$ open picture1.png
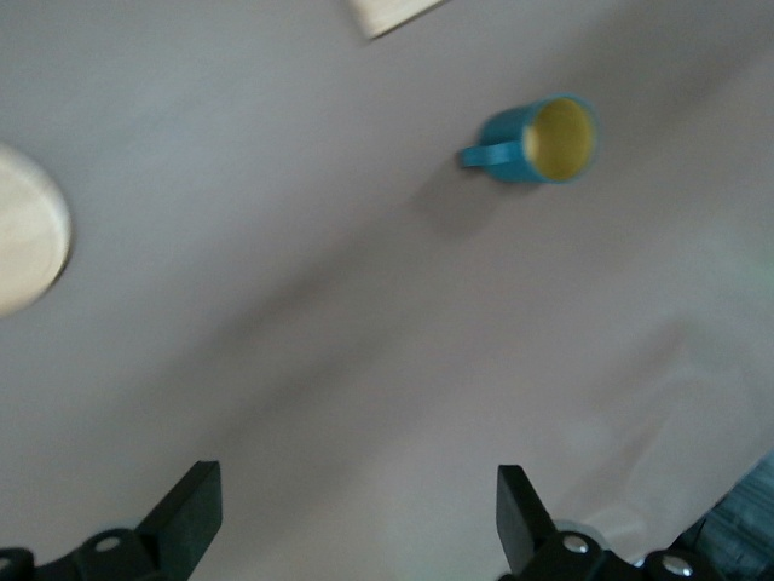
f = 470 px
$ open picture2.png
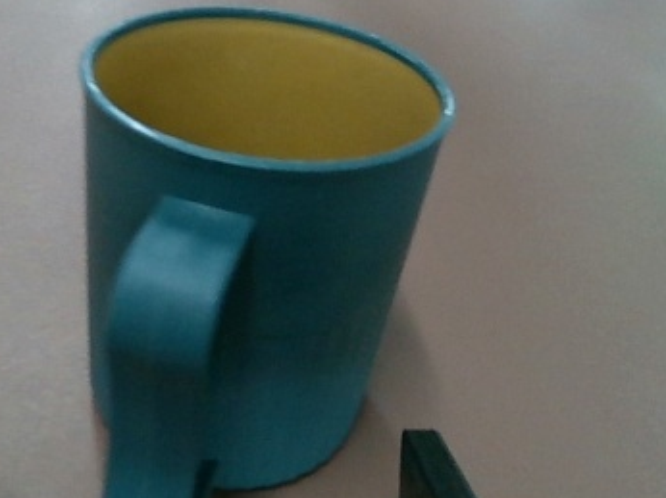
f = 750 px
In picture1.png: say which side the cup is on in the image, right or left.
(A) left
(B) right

(B) right

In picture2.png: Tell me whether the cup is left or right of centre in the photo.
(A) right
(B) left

(B) left

